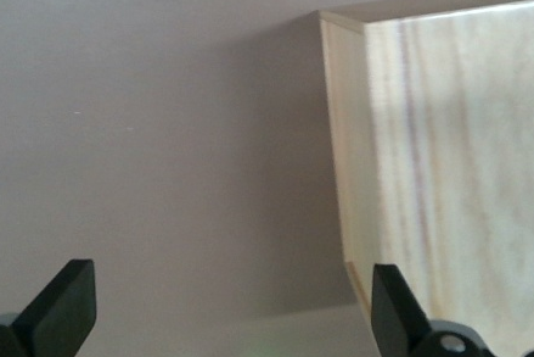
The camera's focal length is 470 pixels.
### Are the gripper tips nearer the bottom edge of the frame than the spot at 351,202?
yes

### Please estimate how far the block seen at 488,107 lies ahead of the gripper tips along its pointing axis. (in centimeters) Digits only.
22

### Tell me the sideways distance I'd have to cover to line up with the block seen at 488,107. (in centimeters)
right 19

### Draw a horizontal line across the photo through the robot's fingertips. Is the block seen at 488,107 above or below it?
above

